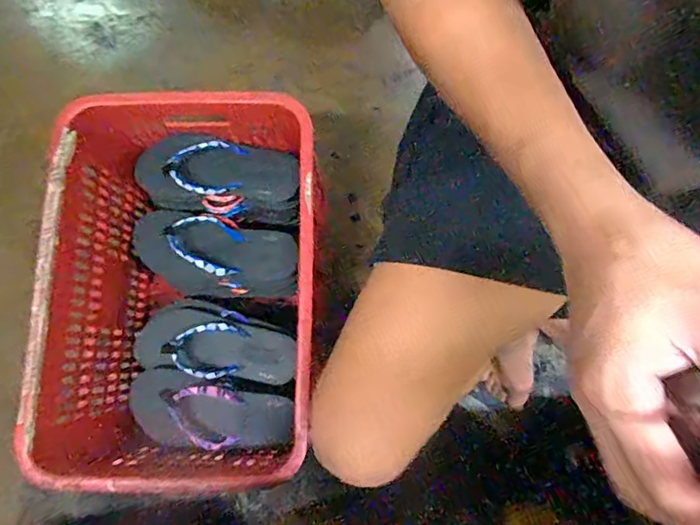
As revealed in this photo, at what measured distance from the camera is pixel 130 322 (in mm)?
785

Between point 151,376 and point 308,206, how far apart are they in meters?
0.34

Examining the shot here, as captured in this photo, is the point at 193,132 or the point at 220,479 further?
the point at 193,132

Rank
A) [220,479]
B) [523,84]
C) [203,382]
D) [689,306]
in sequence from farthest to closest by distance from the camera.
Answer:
[203,382], [220,479], [523,84], [689,306]

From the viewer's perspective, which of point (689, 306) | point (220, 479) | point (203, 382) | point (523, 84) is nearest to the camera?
point (689, 306)

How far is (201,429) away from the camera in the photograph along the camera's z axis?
2.271 ft

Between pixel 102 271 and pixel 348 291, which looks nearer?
pixel 348 291

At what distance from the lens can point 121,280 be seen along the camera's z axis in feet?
2.59

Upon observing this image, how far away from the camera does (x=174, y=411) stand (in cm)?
68.3

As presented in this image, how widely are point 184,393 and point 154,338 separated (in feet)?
0.43

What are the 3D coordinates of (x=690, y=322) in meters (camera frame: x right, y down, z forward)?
(0.137, 0.024, 0.198)

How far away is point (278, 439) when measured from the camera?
0.72m

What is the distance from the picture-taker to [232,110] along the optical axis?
750mm

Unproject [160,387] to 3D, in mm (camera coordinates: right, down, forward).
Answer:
(-269, 178, 699)

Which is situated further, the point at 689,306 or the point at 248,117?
the point at 248,117

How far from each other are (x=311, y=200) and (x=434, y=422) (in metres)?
0.33

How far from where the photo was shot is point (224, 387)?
0.71 meters

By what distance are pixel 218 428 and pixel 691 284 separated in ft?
2.09

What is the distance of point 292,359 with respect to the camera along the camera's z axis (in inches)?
30.45

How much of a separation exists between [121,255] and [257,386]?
1.011ft

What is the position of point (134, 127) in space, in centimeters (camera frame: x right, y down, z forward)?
(-31.8, -19.9, 72.8)

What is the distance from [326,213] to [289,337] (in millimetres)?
241

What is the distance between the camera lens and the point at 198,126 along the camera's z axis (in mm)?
755
